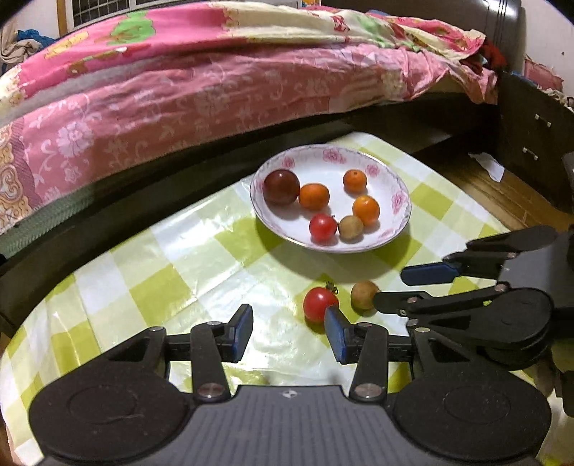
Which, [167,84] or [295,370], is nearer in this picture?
[295,370]

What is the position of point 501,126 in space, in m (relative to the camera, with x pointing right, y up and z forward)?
(1.073, 0.613, 0.916)

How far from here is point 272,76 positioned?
299 millimetres

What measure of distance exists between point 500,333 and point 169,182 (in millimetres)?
331

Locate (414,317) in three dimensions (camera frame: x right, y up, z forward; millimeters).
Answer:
(81, -45, 154)

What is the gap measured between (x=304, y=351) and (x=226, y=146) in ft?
0.867

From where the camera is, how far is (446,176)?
2.947 feet

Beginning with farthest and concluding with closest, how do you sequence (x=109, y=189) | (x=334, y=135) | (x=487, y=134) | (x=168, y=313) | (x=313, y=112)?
(x=487, y=134) → (x=334, y=135) → (x=313, y=112) → (x=109, y=189) → (x=168, y=313)

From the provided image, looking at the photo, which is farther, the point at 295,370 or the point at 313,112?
the point at 313,112

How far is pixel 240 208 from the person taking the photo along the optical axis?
315 millimetres

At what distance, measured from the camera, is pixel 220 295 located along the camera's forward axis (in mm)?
246

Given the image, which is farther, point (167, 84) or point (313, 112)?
point (313, 112)

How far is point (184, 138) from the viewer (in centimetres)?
27.8

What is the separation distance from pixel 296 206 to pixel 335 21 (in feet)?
1.317

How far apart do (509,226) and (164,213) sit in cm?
104.7

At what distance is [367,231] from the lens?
289 mm

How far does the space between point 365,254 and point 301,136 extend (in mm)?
206

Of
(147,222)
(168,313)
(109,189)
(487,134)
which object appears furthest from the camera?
(487,134)

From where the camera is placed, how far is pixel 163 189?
0.287 metres

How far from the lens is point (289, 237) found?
0.831 ft

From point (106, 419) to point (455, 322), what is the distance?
156 mm

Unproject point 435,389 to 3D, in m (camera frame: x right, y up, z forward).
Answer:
(0.038, -0.037, 0.055)

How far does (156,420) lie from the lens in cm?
4.5
